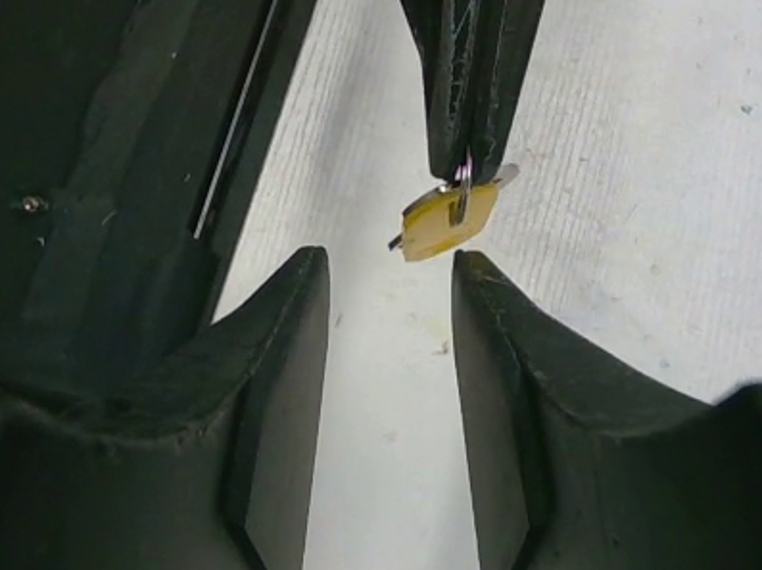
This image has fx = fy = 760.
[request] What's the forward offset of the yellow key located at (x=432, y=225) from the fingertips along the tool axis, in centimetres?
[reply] Approximately 1.4 cm.
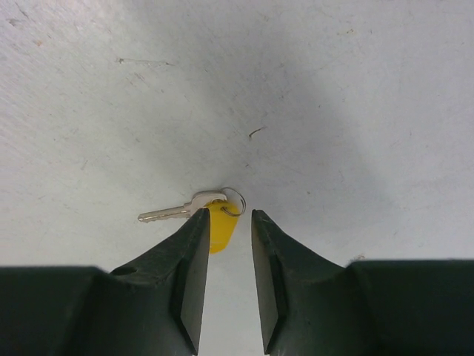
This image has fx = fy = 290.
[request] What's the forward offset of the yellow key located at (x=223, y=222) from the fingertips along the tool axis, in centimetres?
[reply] Approximately 0.9 cm.
